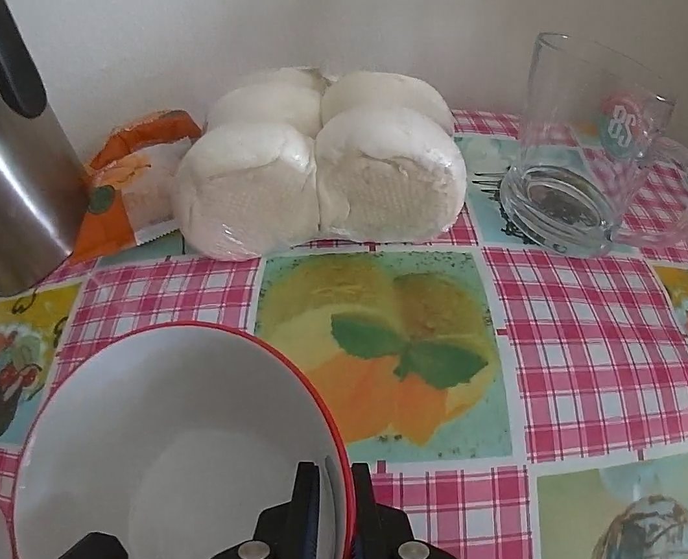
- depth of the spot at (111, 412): 123 mm
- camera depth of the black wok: Not in the image
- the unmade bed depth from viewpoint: Not in the image
